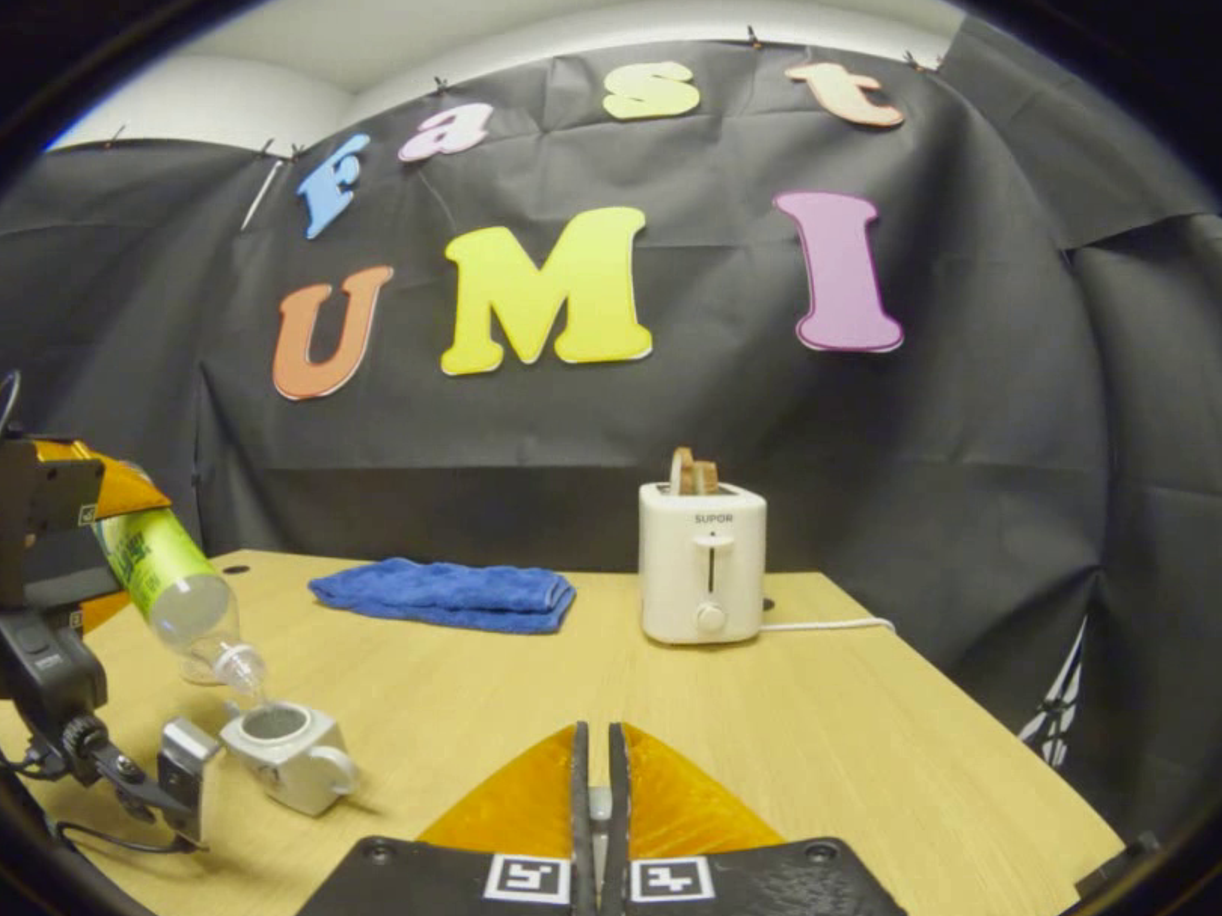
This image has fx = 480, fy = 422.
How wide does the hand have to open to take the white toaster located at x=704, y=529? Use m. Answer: 0.12 meters
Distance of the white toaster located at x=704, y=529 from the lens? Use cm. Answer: 44 centimeters
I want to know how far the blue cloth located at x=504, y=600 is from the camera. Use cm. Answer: 54 centimeters
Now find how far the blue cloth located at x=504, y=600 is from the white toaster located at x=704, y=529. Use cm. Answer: 26 centimeters
